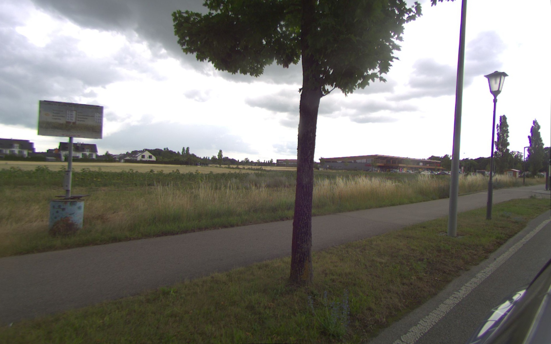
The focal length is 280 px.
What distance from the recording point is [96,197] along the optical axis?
11.4 metres

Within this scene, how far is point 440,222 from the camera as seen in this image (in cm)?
778

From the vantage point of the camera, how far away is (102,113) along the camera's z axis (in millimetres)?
6269

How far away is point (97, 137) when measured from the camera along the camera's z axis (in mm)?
6228

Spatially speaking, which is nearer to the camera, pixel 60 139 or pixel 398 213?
pixel 60 139

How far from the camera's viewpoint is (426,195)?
15.7m

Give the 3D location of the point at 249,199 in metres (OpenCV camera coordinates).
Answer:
(-0.70, 0.92, 8.95)

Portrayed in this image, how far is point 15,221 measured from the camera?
22.0 feet

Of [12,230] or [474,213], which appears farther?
[474,213]

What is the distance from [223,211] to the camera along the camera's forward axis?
8.09 metres

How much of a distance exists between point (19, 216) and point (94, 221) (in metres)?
2.10

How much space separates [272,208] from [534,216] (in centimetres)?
844

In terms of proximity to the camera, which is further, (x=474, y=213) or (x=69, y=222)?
(x=474, y=213)

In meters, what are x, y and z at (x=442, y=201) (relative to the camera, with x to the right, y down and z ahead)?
(8.31, 1.53, 13.89)

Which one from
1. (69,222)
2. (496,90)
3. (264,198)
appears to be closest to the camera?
(69,222)

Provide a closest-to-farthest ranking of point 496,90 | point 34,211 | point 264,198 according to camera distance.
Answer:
1. point 34,211
2. point 496,90
3. point 264,198

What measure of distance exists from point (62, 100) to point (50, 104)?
259 millimetres

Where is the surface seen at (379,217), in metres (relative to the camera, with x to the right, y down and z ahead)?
(3.36, 1.46, 8.89)

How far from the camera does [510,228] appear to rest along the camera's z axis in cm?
695

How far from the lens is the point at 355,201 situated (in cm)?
1142

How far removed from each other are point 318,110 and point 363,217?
252 inches

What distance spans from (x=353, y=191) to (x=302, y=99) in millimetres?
9952

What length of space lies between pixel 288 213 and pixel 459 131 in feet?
15.9
